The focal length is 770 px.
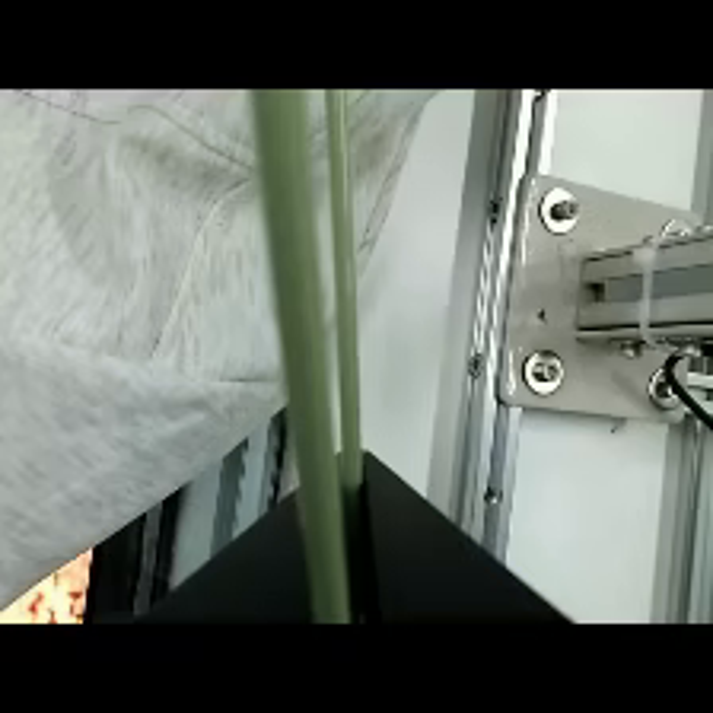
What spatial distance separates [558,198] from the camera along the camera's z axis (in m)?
0.311

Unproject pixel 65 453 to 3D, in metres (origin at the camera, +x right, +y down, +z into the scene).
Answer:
(-0.079, 0.025, 0.226)

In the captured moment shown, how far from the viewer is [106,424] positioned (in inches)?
9.01

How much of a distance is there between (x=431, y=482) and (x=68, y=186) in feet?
0.571

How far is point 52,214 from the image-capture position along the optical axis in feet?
0.747

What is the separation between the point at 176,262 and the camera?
0.806ft

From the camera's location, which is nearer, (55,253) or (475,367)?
(55,253)

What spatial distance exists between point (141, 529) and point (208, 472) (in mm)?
31

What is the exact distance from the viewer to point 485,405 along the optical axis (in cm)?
30.9

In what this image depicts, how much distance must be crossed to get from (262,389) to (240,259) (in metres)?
0.044

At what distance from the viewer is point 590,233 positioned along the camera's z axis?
317 millimetres

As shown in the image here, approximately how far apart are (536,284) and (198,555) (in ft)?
0.556

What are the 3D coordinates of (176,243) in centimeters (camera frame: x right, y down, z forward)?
(-5.0, -4.0, 24.7)

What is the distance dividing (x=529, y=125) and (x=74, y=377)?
0.685ft

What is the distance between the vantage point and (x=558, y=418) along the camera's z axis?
329 mm

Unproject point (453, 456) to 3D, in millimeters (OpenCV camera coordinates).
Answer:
(49, 36, 310)

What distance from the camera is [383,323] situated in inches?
11.77

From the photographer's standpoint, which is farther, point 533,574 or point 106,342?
point 533,574

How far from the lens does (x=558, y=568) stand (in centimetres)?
33.3

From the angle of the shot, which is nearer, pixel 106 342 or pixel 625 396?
pixel 106 342

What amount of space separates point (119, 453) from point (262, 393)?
50 mm
